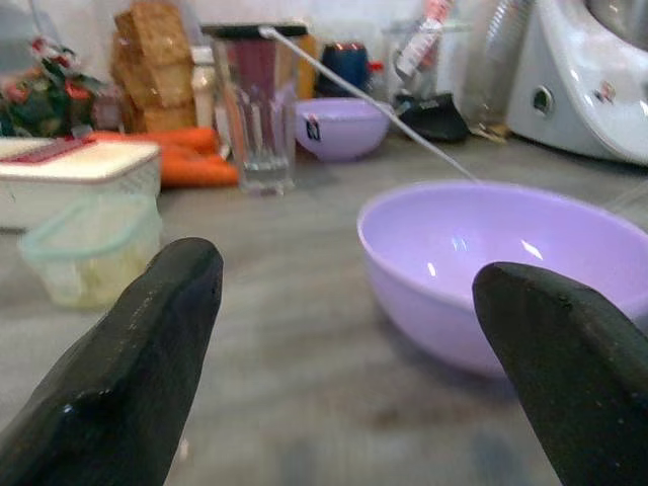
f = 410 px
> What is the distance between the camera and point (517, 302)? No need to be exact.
3 in.
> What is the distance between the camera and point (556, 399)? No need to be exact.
3 in.
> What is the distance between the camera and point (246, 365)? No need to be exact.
8 in.
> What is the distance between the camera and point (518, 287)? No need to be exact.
3 in.
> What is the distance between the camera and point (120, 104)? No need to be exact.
22 in.
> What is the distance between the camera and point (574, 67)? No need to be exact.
19 in.
